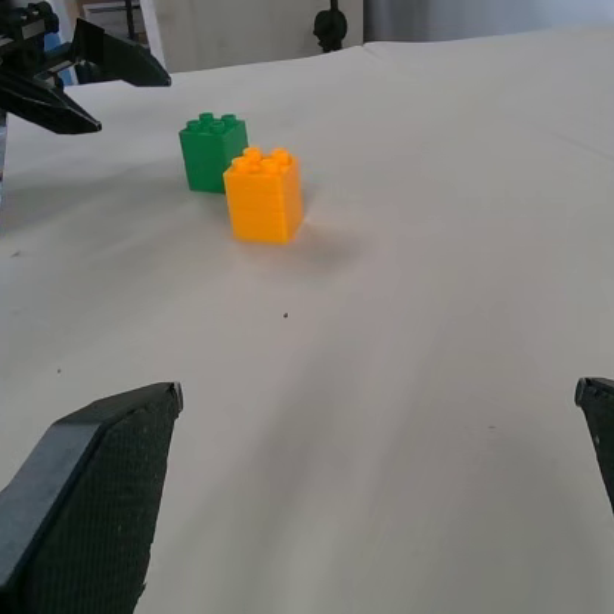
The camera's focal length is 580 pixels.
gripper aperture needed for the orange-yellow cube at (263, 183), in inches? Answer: Measured across, the orange-yellow cube at (263, 183) comes to 1.6 in.
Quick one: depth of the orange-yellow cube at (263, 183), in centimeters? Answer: From the lens, the orange-yellow cube at (263, 183) is about 30.3 cm away.
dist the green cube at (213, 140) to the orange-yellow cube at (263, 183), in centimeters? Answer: Straight-line distance, the green cube at (213, 140) to the orange-yellow cube at (263, 183): 8.1 cm.
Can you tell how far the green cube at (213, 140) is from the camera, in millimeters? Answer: Seen from the camera, the green cube at (213, 140) lies at a depth of 359 mm.
